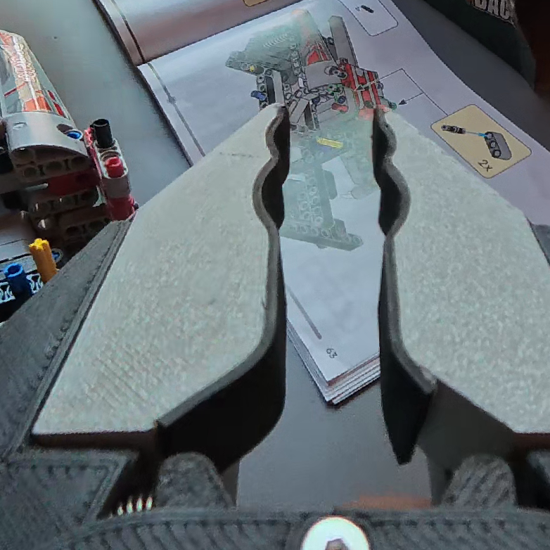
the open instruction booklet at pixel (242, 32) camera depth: 0.26m
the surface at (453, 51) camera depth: 0.26m
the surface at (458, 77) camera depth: 0.25m
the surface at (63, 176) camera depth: 0.20m
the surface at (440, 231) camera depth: 0.09m
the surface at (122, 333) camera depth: 0.08m
